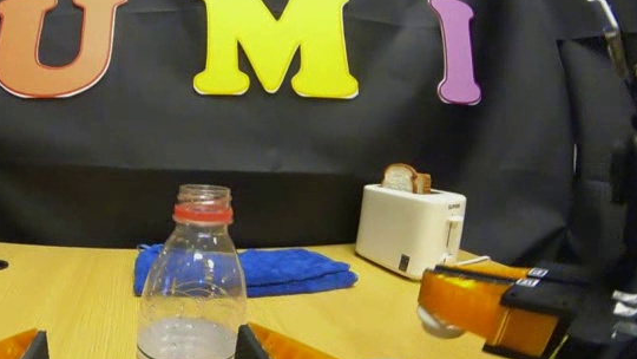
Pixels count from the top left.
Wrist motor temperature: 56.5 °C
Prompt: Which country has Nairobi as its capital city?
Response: Nairobi is the capital of Kenya.

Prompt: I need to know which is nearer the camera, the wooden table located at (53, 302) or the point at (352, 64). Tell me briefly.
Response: The wooden table located at (53, 302), it seems.

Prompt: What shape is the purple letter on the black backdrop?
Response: It is a narrow upright bar with slightly wider ends, like a capital I.

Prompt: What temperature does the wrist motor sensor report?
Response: 56.5 °C

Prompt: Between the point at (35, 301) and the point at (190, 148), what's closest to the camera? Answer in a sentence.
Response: I'd say the point at (35, 301).

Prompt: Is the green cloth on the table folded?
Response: The cloth on the table is blue, not green, and it does look folded.

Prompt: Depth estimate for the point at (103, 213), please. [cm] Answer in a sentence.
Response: The point at (103, 213) sits about 55.4 centimetres away.

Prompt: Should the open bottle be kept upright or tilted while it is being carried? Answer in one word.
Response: Upright

